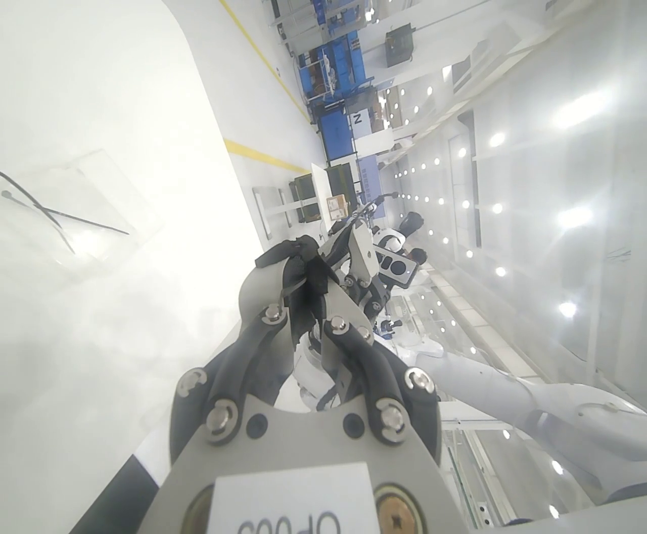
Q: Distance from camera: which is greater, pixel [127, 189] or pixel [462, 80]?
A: pixel [462, 80]
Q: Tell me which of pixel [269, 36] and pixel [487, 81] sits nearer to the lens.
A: pixel [269, 36]
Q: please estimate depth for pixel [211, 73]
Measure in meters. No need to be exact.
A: 1.7
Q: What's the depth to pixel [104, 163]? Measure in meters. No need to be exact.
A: 0.3
